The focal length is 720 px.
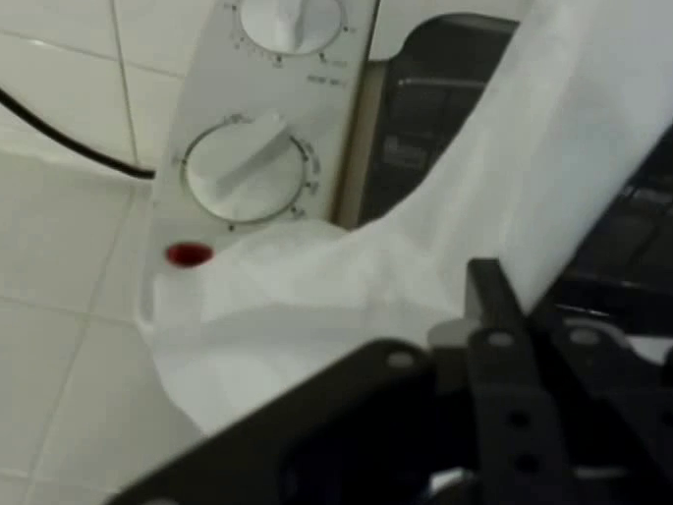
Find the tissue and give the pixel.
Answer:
(589, 88)

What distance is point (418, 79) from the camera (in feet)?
0.947

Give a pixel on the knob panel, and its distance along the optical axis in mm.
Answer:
(265, 118), 251 mm

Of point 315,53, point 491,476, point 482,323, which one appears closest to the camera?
point 491,476

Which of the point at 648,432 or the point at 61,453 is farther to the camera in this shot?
the point at 61,453

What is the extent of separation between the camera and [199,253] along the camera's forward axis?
241mm

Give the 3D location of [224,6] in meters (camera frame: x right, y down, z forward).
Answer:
(-0.044, -0.098, 0.286)

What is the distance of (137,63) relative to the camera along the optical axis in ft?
1.409

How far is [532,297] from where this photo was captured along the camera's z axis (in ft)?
0.480

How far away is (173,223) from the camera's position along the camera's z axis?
0.244m

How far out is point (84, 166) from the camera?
548mm

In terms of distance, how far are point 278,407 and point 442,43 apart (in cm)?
22.3

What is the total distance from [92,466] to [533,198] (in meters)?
0.398

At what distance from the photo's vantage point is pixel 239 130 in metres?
0.253

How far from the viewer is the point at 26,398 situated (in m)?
0.482

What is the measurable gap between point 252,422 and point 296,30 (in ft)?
0.644

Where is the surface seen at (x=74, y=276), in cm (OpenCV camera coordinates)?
(-18.4, 1.7, 52.1)
